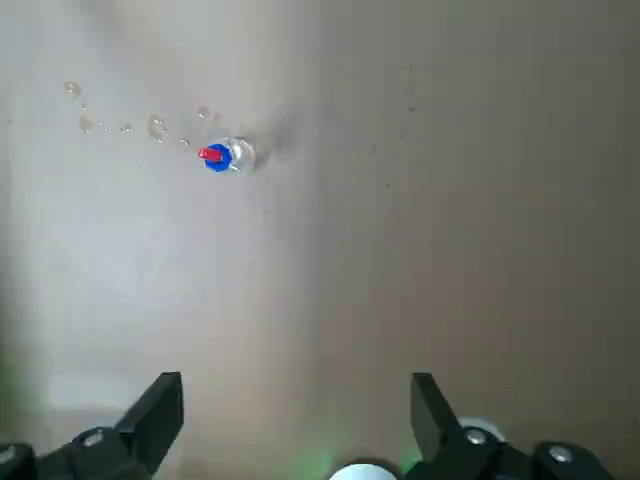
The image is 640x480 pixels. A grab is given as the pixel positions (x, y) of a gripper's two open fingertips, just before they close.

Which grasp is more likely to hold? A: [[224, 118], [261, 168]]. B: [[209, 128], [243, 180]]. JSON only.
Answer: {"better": "B", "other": "misses"}

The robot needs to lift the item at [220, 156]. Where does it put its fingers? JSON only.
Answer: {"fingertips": [[223, 136], [226, 179]]}

